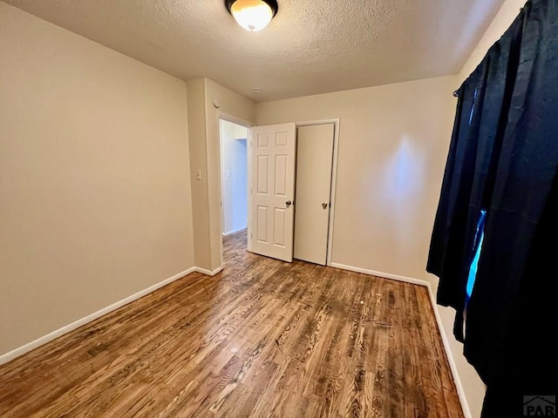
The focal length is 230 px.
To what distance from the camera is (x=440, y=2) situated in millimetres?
1366

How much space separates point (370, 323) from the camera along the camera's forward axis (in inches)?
82.6

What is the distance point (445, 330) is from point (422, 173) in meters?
1.63

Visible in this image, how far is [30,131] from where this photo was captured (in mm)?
1624

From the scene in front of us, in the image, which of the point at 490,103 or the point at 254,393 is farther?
the point at 254,393

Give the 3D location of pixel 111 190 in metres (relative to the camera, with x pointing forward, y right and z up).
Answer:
(2.11, -1.57, 0.17)

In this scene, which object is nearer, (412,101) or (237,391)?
(237,391)

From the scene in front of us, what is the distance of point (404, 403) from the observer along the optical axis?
1.37 metres

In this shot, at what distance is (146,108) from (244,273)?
2229 millimetres

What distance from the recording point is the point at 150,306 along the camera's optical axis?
229 centimetres

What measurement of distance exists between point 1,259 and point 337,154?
328 cm

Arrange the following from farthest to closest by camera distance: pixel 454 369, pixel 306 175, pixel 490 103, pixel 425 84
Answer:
pixel 306 175 > pixel 425 84 > pixel 454 369 > pixel 490 103

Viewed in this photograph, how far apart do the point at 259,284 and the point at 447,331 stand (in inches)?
73.2

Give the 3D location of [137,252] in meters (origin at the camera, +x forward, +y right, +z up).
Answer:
(2.38, -1.49, -0.45)

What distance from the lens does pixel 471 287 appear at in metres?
1.15

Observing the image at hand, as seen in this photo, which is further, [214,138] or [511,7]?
[214,138]

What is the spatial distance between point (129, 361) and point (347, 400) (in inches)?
59.6

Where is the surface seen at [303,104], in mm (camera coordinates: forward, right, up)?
(3197, 351, 1484)

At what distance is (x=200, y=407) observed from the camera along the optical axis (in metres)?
1.32

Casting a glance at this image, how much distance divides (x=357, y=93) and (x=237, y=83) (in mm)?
1496

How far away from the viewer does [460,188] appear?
131 centimetres

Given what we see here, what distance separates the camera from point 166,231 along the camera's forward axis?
2.66 m

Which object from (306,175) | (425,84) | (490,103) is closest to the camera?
(490,103)
